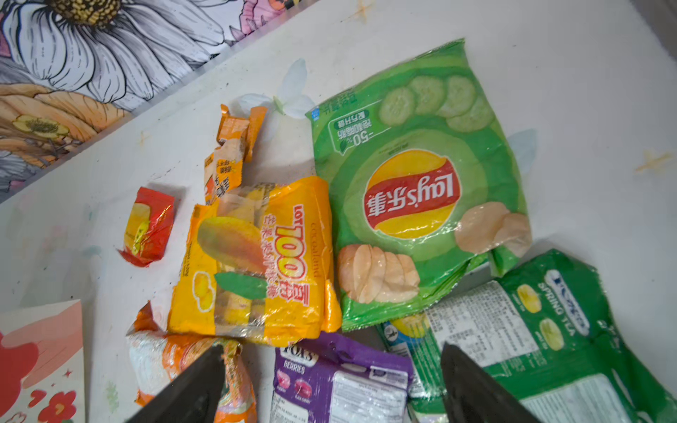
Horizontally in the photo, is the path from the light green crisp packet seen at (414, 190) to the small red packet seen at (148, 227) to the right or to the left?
left
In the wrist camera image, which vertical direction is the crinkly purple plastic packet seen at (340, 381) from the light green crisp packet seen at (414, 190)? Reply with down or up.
down
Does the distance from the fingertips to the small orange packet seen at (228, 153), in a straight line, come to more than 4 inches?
yes
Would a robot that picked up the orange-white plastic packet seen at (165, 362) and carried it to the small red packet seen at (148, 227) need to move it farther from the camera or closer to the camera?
farther
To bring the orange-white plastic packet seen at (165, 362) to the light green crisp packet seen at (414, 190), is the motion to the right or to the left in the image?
right
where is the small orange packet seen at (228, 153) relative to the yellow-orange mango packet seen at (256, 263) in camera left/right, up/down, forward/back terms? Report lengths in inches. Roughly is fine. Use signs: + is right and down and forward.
(-2, -4, 2)
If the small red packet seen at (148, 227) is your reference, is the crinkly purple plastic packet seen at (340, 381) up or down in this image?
down
